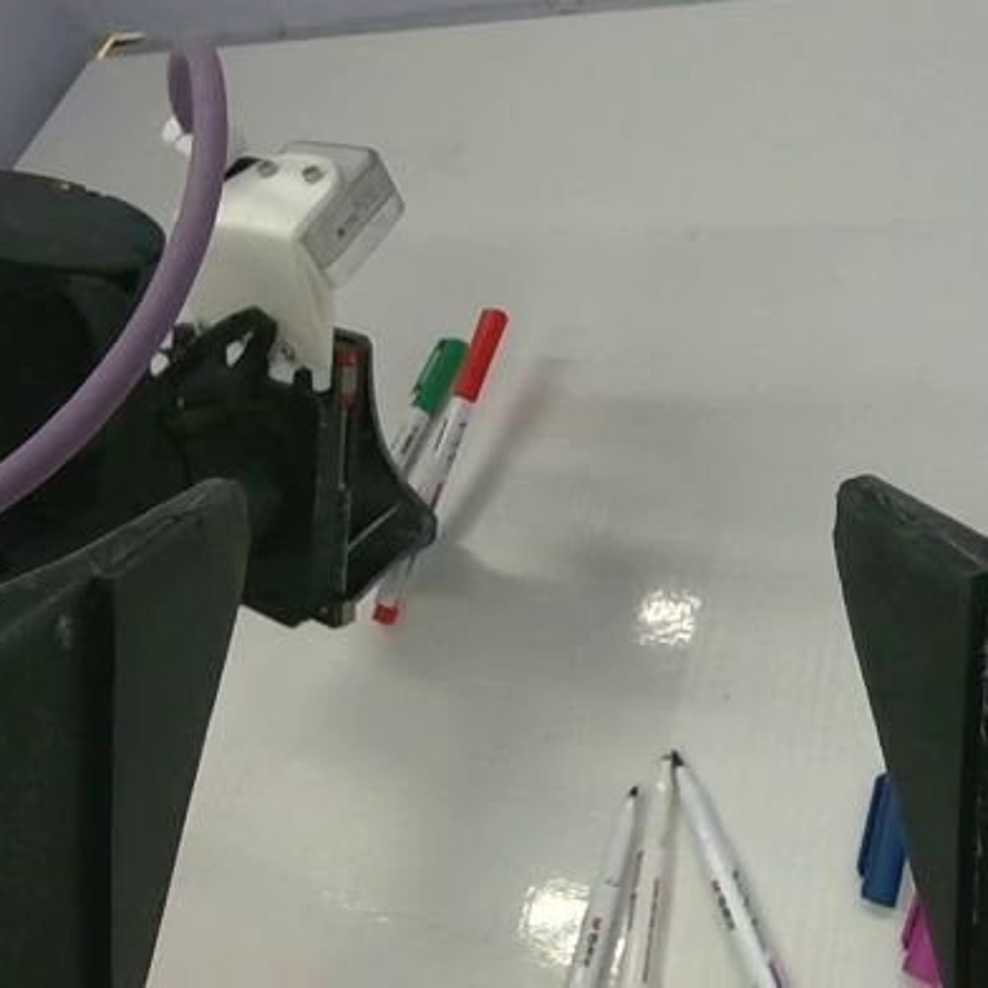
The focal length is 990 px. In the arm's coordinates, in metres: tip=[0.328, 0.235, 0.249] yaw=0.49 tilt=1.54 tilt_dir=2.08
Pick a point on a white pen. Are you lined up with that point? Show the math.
White pen: at (734, 901)
Going straight down, the gripper lands at: (781, 838)
Error right in the image ≈ -0.016 m
Error up in the image ≈ -0.019 m
Image right, in the arm's axes = (cos(yaw), sin(yaw)) = (cos(0.49), sin(0.49)) = (0.882, 0.471)
Image up, in the arm's axes = (-sin(yaw), cos(yaw)) = (-0.471, 0.882)
Move = error right × image right + error up × image up = -0.016 × (0.882, 0.471) + (-0.019) × (-0.471, 0.882) = (-0.005, -0.024) m
Goal = tip + move = (0.328, 0.235) + (-0.005, -0.024) = (0.323, 0.211) m
Distance to move = √((-0.005)² + (-0.024)²) = 0.025 m
Lined up (within 0.02 m)? 0.025 ≥ 0.02, so no
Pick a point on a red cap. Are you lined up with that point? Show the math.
Red cap: at (492, 321)
Going straight down, the gripper lands at: (781, 838)
Error right in the image ≈ -0.096 m
Error up in the image ≈ 0.226 m
Image right, in the arm's axes = (cos(yaw), sin(yaw)) = (cos(0.49), sin(0.49)) = (0.882, 0.471)
Image up, in the arm's axes = (-sin(yaw), cos(yaw)) = (-0.471, 0.882)
Move = error right × image right + error up × image up = -0.096 × (0.882, 0.471) + 0.226 × (-0.471, 0.882) = (-0.191, 0.154) m
Goal = tip + move = (0.328, 0.235) + (-0.191, 0.154) = (0.137, 0.389) m
Distance to move = √((-0.191)² + 0.154²) = 0.245 m
Lined up (within 0.02 m)? 0.245 ≥ 0.02, so no
